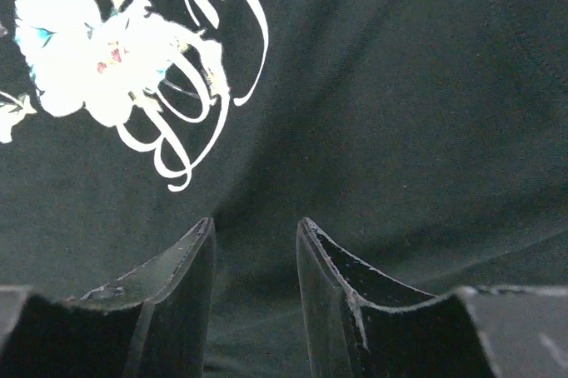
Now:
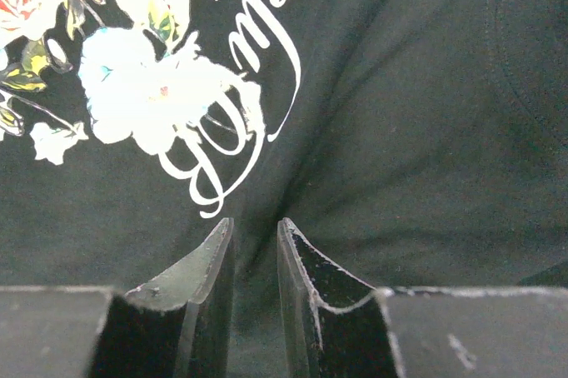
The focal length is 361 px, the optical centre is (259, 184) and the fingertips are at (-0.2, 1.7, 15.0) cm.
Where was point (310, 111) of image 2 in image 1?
[285, 73]
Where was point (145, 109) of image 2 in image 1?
[96, 76]
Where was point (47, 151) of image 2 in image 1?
out of view
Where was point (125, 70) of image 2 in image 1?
[68, 32]
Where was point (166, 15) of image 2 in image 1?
out of view
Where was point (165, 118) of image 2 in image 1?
[120, 85]
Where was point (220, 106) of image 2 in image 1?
[178, 68]
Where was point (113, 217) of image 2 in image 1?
[74, 196]
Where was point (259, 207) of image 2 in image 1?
[234, 178]
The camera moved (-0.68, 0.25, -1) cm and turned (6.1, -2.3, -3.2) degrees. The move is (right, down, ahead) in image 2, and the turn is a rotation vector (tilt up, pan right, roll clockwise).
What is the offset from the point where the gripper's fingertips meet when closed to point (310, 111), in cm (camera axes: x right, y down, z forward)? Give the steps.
In image 1: (285, 73)
Lens distortion: small
Without the rotation = (285, 73) rotated by (-6.1, 2.3, 3.2) degrees = (304, 115)
Parallax in x = 304 - 310 = -6 px, too small to triangulate
Depth by eye ~ 14.4 cm
Right of the camera = (x - centre x) * depth / focal length = (310 - 259) * 14.4 / 361 = 2.0 cm
Down from the camera = (y - centre y) * depth / focal length = (111 - 184) * 14.4 / 361 = -2.9 cm
Offset = (right, down, depth) - fingertips = (2.0, -2.9, 14.4) - (-0.2, 1.7, 15.0) = (2.2, -4.6, -0.6) cm
Between the fingers? no
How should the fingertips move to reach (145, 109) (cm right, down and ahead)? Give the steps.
In image 1: (96, 76)
Lens distortion: small
Without the rotation = (96, 76) rotated by (-6.1, 2.3, 3.2) degrees = (122, 110)
Parallax in x = 122 - 145 = -23 px
Pixels from centre = 122 - 259 = -137 px
Depth = (focal length * move right - pixels from centre * move ahead) / parallax = (361 * (-0.68) - (-137) * (-1)) / (-23) = (-245.48 - 137) / (-23) = -382.48 / (-23) = 16.6 cm
Right of the camera = (x - centre x) * depth / focal length = (145 - 259) * 16.6 / 361 = -5.2 cm
Down from the camera = (y - centre y) * depth / focal length = (109 - 184) * 16.6 / 361 = -3.4 cm
Offset = (right, down, depth) - fingertips = (-5.2, -3.4, 16.6) - (-0.2, 1.7, 15.0) = (-5.0, -5.1, 1.6) cm
Between the fingers? no
